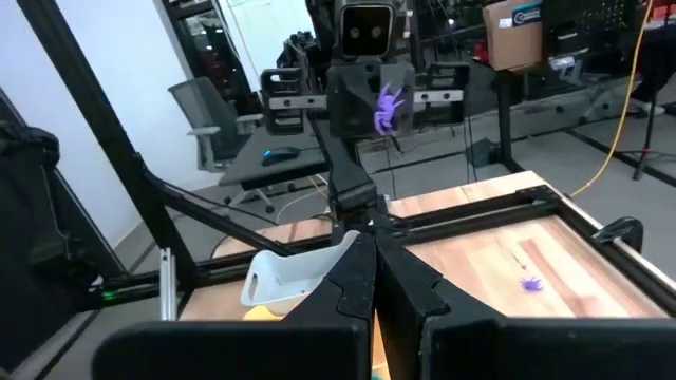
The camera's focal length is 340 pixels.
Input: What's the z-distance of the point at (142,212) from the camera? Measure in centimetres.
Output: approximately 61.6 centimetres
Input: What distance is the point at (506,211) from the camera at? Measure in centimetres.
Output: approximately 65.2 centimetres
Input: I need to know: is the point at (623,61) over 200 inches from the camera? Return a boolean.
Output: false
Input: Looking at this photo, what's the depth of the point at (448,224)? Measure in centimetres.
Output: approximately 66.8 centimetres
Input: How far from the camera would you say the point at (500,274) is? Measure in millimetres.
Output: approximately 534 millimetres
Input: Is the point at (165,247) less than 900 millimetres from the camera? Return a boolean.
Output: true
